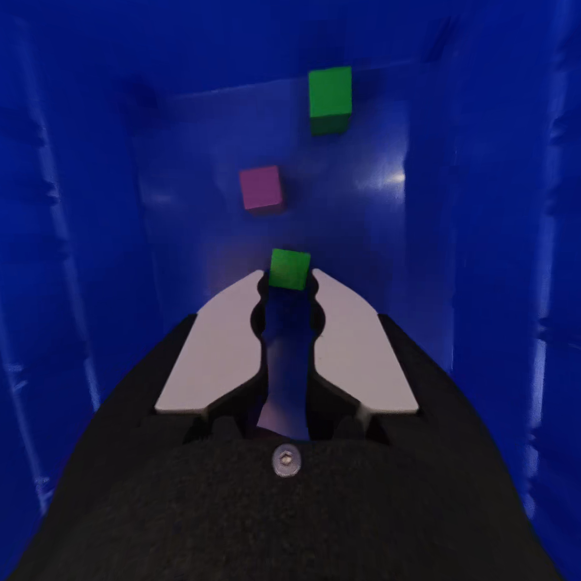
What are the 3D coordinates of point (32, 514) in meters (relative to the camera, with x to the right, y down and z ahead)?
(-0.098, 0.085, 0.093)

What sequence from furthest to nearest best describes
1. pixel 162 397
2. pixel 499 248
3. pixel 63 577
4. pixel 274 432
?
pixel 274 432 → pixel 499 248 → pixel 162 397 → pixel 63 577

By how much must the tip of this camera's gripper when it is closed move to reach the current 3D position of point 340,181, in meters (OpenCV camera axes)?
(0.030, -0.054, -0.002)

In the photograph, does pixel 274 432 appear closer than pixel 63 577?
No

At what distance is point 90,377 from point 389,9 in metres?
0.210

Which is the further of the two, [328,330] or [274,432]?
[274,432]

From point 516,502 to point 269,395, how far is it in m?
0.134

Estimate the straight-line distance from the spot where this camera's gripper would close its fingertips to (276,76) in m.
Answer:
0.108

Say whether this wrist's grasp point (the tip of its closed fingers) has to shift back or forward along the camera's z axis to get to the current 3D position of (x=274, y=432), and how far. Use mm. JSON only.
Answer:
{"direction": "forward", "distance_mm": 24}

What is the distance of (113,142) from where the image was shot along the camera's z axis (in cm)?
13.3

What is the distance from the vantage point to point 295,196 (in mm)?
144

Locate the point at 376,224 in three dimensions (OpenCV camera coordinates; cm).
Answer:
(5.1, -3.9, 14.3)

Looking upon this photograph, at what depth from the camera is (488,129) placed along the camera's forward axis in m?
0.110

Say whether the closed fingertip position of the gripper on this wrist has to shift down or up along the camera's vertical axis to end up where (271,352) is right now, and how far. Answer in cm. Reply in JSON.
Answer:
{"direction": "down", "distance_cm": 5.0}

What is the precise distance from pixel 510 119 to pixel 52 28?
0.627 feet

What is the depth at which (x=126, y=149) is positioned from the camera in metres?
0.142

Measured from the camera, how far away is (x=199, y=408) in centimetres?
6.2

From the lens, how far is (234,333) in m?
0.085

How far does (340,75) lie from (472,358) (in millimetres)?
157

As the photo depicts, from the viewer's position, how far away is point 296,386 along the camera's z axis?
6.35 inches

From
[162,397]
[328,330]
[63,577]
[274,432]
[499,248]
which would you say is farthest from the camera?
[274,432]

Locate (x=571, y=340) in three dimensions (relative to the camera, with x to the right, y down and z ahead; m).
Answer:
(0.097, 0.017, 0.084)

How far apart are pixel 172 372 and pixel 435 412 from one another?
0.072 m

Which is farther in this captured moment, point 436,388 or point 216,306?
point 216,306

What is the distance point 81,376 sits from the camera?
4.41 inches

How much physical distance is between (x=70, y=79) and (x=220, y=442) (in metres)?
0.167

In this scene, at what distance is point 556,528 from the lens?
9.6 cm
